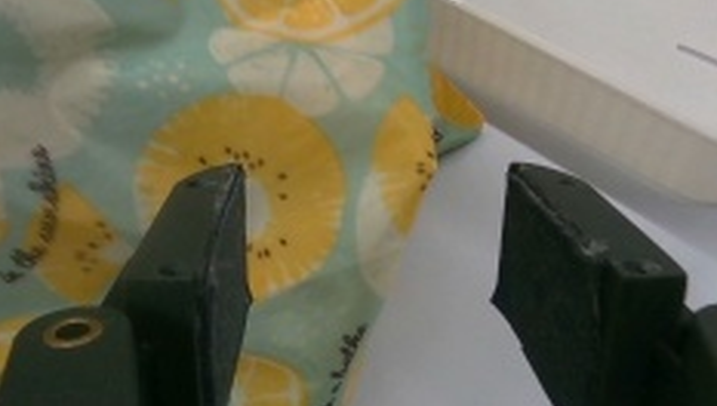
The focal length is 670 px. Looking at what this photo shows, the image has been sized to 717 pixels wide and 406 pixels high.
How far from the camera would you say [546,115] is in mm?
256

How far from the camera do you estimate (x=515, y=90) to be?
0.260m

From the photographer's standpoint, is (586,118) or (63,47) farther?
(586,118)

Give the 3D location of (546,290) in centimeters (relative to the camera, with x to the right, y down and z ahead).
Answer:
(2.4, 1.1, 8.9)

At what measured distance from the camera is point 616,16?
29.5 centimetres

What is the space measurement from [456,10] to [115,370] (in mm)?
217

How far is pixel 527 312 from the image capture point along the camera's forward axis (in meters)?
0.095

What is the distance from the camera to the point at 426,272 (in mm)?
230

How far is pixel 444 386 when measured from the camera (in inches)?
8.12

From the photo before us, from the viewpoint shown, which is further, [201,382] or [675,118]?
[675,118]

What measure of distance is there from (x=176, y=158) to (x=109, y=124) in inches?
0.66

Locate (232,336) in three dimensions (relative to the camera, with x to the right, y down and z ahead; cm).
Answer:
(-1.6, 1.7, 8.6)

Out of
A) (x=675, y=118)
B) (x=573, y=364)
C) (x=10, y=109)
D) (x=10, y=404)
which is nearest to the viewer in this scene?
(x=10, y=404)

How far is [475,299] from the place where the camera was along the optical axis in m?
0.223

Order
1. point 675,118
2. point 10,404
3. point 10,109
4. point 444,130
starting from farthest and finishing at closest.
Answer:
point 444,130, point 675,118, point 10,109, point 10,404

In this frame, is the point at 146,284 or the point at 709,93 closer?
the point at 146,284

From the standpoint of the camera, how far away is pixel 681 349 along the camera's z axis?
0.073 m

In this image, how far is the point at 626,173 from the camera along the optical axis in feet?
0.816

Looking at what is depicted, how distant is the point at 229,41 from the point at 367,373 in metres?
0.112

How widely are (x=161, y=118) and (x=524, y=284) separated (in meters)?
0.091

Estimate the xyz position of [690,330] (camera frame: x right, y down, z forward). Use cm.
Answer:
(3.5, 1.3, 7.1)

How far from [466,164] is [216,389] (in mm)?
192

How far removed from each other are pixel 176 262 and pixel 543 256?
0.154ft
